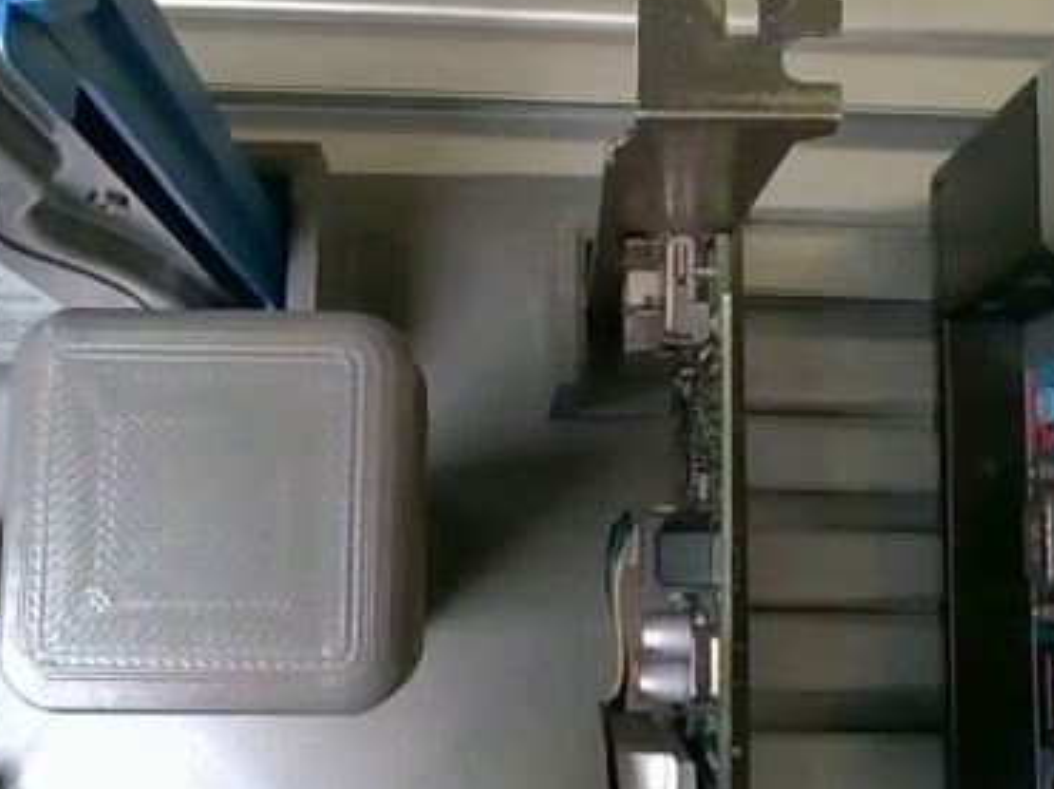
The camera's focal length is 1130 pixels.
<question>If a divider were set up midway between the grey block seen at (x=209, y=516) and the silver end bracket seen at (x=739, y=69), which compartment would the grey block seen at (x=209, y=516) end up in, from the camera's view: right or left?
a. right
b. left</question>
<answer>b. left</answer>
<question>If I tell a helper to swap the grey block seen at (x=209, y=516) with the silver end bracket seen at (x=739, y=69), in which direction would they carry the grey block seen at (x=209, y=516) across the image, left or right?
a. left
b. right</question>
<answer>b. right</answer>
